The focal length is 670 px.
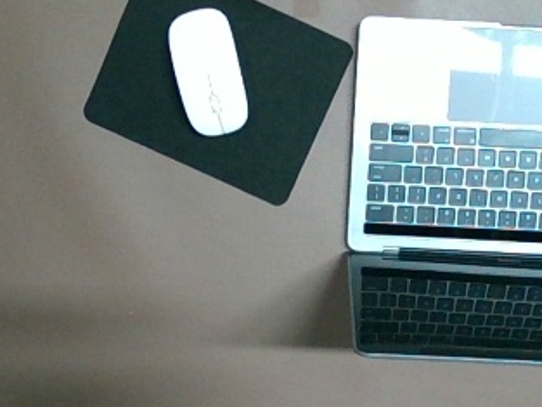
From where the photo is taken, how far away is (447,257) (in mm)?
618

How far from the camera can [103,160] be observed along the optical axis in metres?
0.639

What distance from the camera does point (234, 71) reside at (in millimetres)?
609

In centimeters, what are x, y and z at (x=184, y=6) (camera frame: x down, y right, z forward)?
(-17.9, -7.8, 62.7)

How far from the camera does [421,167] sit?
614 millimetres

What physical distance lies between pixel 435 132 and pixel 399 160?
4.1 cm

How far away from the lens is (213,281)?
2.092 feet

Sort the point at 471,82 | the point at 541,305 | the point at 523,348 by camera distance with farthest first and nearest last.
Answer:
the point at 471,82
the point at 541,305
the point at 523,348

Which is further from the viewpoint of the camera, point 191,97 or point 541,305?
point 191,97

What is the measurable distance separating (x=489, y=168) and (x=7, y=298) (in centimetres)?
47.2

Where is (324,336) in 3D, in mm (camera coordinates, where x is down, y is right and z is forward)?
(128, 51, 633)

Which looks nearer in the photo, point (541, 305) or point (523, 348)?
point (523, 348)

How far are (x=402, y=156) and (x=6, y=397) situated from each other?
1.473 feet

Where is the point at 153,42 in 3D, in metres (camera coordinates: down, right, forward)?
(-0.147, -0.107, 0.630)

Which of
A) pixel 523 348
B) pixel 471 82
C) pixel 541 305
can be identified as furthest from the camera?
pixel 471 82

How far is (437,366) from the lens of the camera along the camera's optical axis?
24.71 inches

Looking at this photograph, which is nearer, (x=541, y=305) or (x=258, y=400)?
(x=541, y=305)

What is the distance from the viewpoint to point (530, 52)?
0.603 metres

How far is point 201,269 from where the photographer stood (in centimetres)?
63.8

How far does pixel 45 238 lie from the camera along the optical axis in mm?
646

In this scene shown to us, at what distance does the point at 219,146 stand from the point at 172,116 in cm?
5.1

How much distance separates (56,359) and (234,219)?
223 millimetres

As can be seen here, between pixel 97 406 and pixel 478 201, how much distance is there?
0.414m
